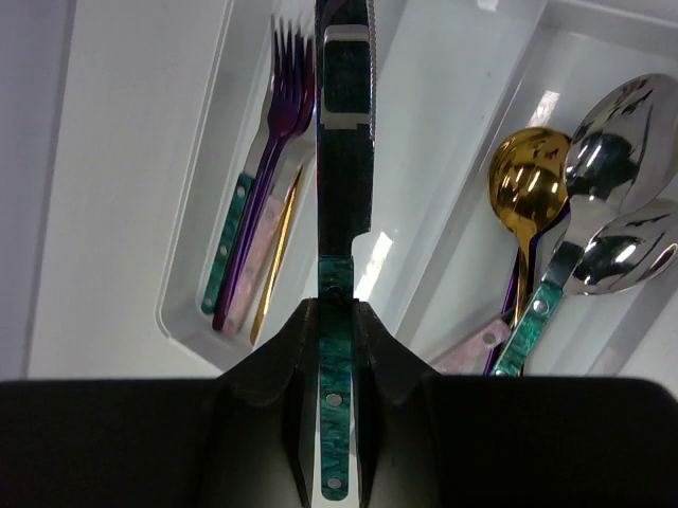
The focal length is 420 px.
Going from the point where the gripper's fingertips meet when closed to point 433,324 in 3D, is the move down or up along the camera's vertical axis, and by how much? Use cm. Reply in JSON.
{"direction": "down", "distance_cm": 2.3}

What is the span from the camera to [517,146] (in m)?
0.192

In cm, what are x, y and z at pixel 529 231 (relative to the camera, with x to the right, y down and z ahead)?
(9.7, -1.1, 20.7)

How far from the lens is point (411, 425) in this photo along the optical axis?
42 mm

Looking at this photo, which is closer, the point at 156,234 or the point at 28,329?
the point at 156,234

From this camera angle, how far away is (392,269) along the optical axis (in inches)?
10.25

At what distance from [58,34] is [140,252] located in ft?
0.661

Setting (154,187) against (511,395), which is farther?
(154,187)

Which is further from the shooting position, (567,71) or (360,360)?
(567,71)

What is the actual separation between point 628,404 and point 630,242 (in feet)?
0.625

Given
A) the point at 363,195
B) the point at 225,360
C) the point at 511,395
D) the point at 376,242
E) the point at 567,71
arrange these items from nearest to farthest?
1. the point at 511,395
2. the point at 363,195
3. the point at 567,71
4. the point at 376,242
5. the point at 225,360

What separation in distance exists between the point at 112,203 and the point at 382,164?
24.6 cm

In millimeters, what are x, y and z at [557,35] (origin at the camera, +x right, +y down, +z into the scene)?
(110, -107, 204)

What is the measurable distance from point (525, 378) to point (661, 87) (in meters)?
0.182

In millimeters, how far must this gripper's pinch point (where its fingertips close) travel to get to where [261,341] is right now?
169

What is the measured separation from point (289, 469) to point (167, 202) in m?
0.303

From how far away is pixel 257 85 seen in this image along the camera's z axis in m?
0.271

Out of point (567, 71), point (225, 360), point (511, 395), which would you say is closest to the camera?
point (511, 395)

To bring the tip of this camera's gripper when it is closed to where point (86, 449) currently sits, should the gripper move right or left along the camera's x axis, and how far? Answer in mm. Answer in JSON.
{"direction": "left", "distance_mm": 19}

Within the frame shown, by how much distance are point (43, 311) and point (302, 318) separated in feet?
1.397

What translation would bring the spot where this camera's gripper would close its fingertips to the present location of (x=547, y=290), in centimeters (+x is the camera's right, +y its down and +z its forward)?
(10.6, -0.2, 5.8)

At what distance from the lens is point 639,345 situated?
0.699 feet

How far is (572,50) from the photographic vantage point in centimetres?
20.3

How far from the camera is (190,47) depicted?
298 mm

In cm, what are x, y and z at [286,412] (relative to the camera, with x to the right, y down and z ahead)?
(-0.7, 2.3, 6.1)

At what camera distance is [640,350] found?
0.213 metres

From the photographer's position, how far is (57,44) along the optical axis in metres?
0.358
